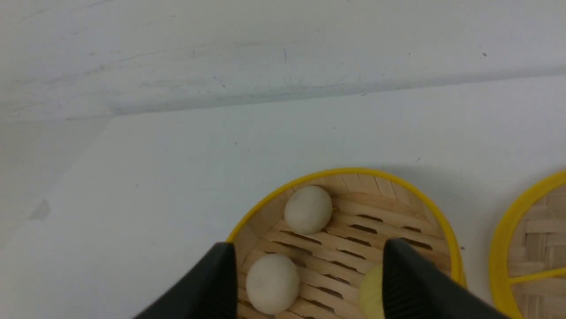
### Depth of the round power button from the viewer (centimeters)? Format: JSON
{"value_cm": null}

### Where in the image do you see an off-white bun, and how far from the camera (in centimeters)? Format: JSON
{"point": [272, 283], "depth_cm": 36}

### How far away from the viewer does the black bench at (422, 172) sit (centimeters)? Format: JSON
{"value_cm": null}

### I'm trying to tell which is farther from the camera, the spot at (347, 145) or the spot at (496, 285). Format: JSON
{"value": "spot at (347, 145)"}

